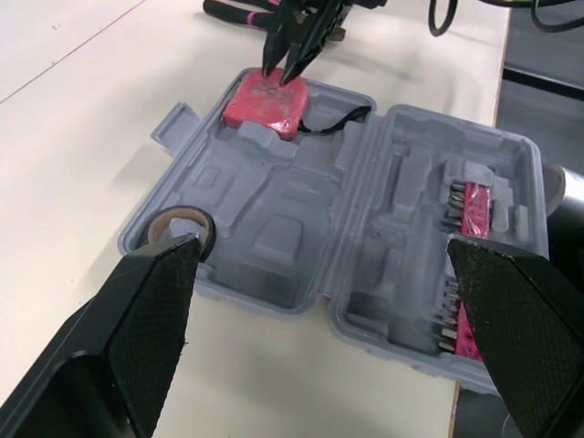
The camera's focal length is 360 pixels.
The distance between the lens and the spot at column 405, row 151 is twenty-eight centimetres.
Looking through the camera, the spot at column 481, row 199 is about twenty-four centimetres away.
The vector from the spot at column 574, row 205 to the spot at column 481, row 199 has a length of seventeen centimetres.
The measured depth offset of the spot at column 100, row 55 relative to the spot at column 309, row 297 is sixteen centimetres.
